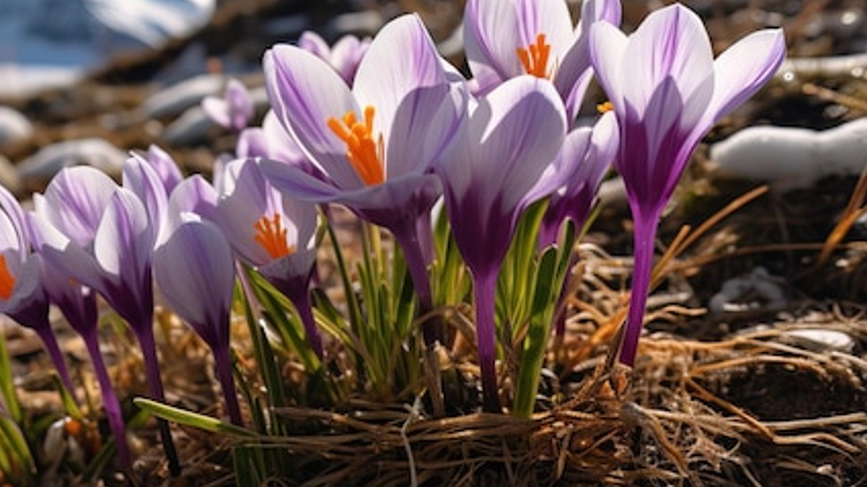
Query: Measure how far the orange pistil at (360, 144) and the clump of flowers at (272, 238) are from each other. Roughly is fine.
Result: ~5 centimeters
Query: is the camera less than 60 centimeters away from the purple stem at (154, 383)
Result: Yes
Query: Find the real distance, not the image one, between the crocus flower at (667, 115) and pixel (800, 373). Roughly is fine.
Result: ~12 centimeters
Query: Which one's further back, the orange pistil at (360, 144) or pixel (835, 168)?
Result: Pixel (835, 168)
Query: Compute the depth of the crocus flower at (667, 115) in camera coordinates. Roughly is fine.
Result: ~26 centimeters
